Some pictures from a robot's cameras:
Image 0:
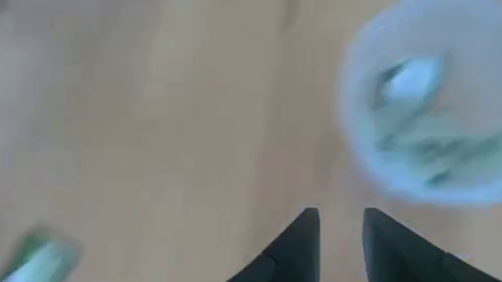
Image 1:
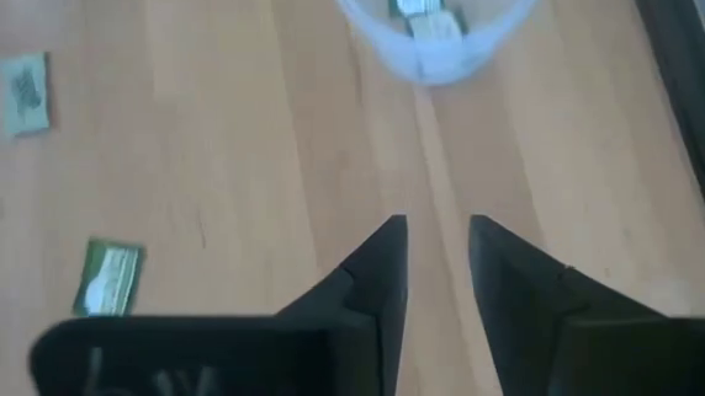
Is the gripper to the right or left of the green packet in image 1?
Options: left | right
right
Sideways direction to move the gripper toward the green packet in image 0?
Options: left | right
left
